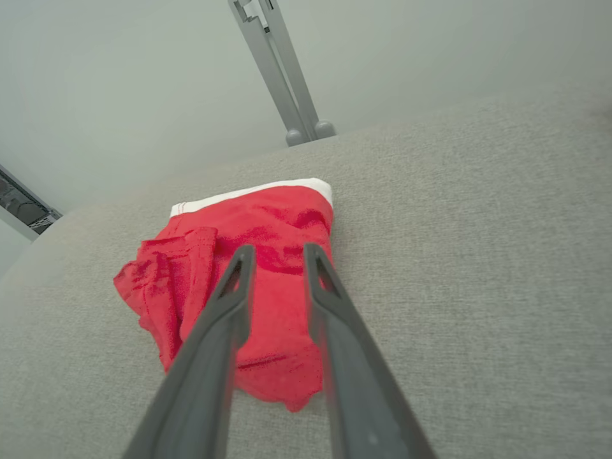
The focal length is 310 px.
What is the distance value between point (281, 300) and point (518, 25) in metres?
0.602

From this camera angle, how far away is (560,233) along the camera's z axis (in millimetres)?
201

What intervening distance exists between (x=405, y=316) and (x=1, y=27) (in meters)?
0.970

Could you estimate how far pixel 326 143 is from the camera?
0.387 metres

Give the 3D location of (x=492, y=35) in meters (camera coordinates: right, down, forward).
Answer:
(0.300, -0.313, 0.531)

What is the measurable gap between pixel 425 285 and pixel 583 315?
0.075 metres

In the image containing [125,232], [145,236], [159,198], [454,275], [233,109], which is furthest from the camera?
[233,109]

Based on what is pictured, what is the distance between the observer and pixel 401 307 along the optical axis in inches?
7.91

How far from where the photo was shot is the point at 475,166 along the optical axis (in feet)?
0.855

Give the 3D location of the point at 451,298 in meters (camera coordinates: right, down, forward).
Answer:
(0.085, 0.040, 0.195)

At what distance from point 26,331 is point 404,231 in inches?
16.90

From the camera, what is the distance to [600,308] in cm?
16.8

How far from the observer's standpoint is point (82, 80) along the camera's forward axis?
0.675 metres

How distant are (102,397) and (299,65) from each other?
23.75 inches

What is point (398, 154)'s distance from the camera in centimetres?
30.8

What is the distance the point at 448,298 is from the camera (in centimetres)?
19.5

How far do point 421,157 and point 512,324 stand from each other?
0.163m

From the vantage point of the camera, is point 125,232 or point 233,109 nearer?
point 125,232

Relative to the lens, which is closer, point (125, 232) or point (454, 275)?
point (454, 275)

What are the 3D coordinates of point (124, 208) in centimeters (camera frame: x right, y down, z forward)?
(-27.5, -3.1, 45.1)

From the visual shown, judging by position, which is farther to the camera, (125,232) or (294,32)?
(294,32)

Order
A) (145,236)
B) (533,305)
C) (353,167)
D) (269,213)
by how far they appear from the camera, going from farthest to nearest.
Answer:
1. (145,236)
2. (353,167)
3. (269,213)
4. (533,305)

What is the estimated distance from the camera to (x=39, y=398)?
0.256 metres
